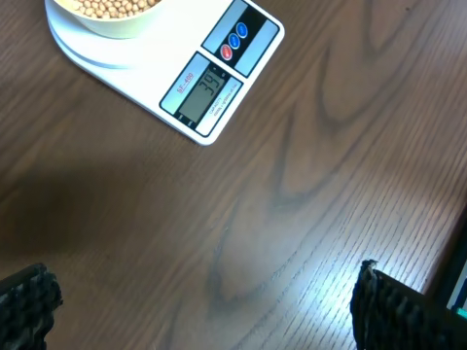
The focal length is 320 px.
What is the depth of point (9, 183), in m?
0.297
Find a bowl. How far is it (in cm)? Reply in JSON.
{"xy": [118, 28], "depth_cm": 25.1}
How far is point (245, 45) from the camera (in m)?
0.313
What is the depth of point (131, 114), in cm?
31.4
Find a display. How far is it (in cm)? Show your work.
Pixel: (210, 84)
Endpoints: (186, 117), (217, 74)
Apparent size = sqrt((217 - 186)^2 + (117 - 74)^2) = 53 px
Physical size: about 5.2 cm
Depth = focal length * physical size / apparent size = 320 * 5.2 / 53 = 31.4 cm
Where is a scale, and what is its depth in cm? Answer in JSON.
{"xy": [184, 69], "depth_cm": 30.1}
